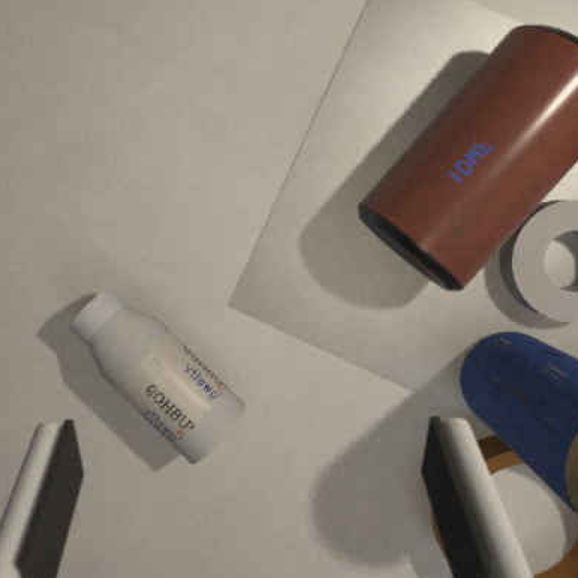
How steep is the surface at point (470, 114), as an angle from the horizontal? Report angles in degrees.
47
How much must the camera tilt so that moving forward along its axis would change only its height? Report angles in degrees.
8
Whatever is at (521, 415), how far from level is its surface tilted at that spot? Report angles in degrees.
90
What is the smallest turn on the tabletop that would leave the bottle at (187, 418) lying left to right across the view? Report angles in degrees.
45
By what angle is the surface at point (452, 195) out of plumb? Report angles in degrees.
78
